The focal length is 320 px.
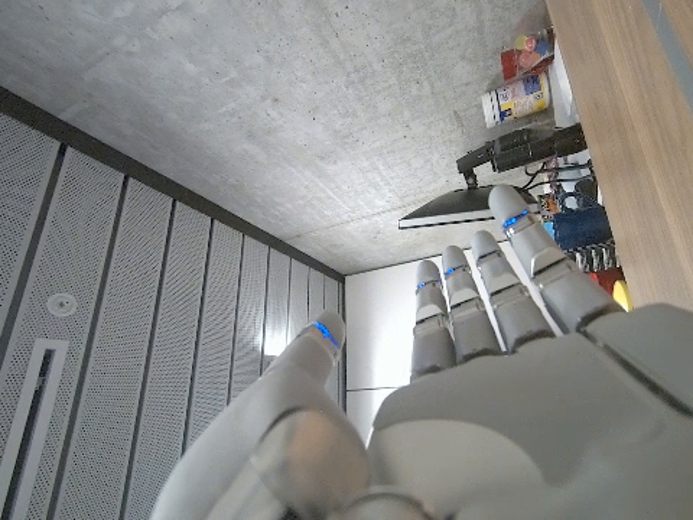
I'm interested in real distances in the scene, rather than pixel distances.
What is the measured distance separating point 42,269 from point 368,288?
1828 millimetres

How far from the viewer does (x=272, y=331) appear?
6.459 feet

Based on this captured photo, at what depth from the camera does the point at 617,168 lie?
36.0 cm

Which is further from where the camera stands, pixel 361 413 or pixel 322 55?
pixel 361 413

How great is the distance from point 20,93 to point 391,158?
126.3 cm

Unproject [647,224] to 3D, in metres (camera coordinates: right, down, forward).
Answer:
(0.325, -0.036, 0.302)

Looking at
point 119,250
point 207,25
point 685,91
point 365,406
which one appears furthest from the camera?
point 365,406

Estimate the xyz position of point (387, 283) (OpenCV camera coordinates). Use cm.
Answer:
(34.3, 17.8, 252.4)

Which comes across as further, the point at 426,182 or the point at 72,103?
the point at 426,182

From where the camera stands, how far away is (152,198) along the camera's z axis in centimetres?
154.5

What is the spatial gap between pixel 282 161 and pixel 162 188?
1.825ft

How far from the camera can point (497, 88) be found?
3.535 ft

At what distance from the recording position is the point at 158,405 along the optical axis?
4.557 feet

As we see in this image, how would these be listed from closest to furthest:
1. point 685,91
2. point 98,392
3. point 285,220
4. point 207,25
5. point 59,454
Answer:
1. point 685,91
2. point 207,25
3. point 59,454
4. point 98,392
5. point 285,220

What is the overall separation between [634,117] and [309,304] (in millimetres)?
2115

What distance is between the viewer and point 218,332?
1681 mm

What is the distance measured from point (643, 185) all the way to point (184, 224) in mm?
1707

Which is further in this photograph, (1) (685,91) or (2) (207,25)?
(2) (207,25)

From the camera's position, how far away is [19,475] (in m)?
1.057

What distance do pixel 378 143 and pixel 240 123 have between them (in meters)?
0.532

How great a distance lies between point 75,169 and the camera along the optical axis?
4.400 feet

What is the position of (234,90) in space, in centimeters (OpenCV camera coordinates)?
(-36.1, -51.9, 117.0)

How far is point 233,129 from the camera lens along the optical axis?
133.3 cm
